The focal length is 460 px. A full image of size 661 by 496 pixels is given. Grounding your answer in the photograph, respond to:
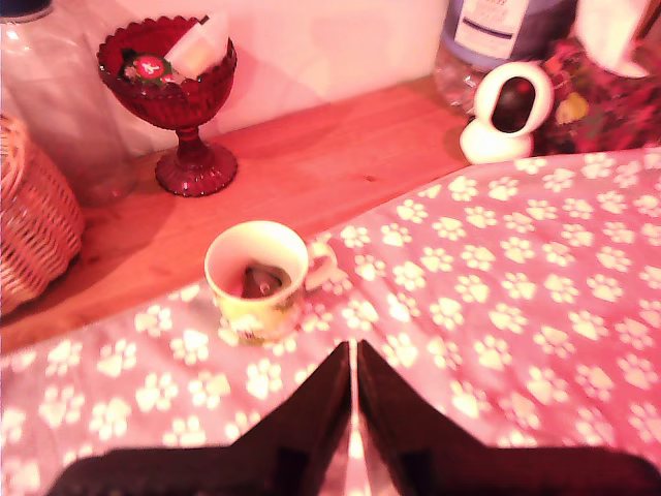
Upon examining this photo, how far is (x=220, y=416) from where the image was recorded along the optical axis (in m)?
0.37

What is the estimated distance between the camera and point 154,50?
0.46m

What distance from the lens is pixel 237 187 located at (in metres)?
0.53

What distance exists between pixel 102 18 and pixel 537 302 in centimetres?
48.9

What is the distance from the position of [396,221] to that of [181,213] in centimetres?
23.2

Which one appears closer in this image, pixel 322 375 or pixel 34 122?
pixel 322 375

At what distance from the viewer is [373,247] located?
481 millimetres

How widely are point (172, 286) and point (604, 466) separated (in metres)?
0.43

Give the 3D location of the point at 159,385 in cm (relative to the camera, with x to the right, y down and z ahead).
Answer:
(-14.3, 11.0, 38.4)

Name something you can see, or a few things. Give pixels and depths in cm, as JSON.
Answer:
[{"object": "coffee cup", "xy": [257, 271], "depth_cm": 42.8}, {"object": "paw-print cloth", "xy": [515, 289], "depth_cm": 45.6}]

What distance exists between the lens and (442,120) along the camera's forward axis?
2.051 feet

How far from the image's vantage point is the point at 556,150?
54.8 cm

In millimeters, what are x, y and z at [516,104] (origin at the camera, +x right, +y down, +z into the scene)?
(197, -158, 503)

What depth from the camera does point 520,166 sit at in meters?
0.52

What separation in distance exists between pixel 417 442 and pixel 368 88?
63.9 centimetres

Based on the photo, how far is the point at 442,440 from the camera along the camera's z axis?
77mm

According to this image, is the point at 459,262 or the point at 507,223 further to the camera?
the point at 507,223
